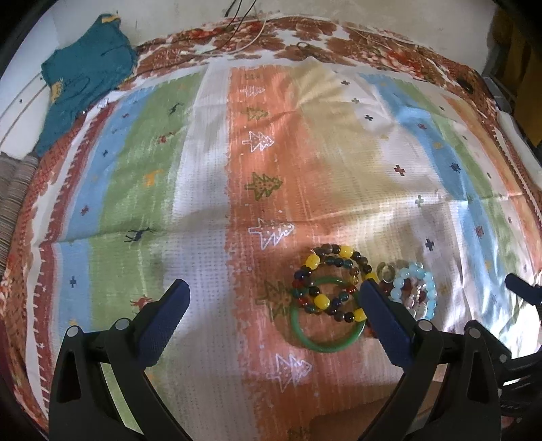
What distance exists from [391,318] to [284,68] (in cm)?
47.8

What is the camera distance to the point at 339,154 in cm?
25.2

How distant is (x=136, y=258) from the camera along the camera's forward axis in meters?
0.179

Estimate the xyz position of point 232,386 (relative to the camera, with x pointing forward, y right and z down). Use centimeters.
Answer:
(13.6, -3.6, 13.9)

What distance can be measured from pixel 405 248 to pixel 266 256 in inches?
6.10

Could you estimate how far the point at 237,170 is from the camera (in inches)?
9.40

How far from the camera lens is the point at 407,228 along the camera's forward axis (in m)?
0.208

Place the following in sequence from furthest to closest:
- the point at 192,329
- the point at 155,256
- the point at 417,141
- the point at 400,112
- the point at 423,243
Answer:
the point at 400,112 → the point at 417,141 → the point at 423,243 → the point at 155,256 → the point at 192,329

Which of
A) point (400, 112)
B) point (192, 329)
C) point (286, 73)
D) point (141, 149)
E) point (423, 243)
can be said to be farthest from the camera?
point (286, 73)

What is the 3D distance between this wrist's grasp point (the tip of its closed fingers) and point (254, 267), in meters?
0.059

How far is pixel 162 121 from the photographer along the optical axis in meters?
0.281

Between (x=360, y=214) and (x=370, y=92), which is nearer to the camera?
(x=360, y=214)

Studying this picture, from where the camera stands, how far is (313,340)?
0.539ft

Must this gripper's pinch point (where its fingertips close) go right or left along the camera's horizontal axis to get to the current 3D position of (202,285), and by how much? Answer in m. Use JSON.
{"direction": "left", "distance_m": 0.065}

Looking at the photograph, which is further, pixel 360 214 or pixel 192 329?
pixel 360 214

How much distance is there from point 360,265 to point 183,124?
1.015 ft

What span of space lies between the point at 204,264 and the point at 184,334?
0.069 metres

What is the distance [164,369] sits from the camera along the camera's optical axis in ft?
0.449

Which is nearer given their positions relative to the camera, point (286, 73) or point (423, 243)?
point (423, 243)

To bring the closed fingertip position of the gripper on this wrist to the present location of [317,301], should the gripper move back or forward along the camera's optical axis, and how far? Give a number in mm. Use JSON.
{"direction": "forward", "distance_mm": 37}

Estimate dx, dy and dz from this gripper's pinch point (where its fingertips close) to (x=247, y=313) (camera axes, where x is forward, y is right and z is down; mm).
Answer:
(39, -23, 44)

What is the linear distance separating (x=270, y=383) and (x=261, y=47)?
0.682 m

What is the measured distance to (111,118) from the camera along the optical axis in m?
0.305

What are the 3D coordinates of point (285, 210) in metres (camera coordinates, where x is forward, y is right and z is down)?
(0.216, 0.011, -0.013)

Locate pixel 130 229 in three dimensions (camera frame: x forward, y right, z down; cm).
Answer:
(19.7, -16.5, 0.6)

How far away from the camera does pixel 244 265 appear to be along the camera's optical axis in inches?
7.29
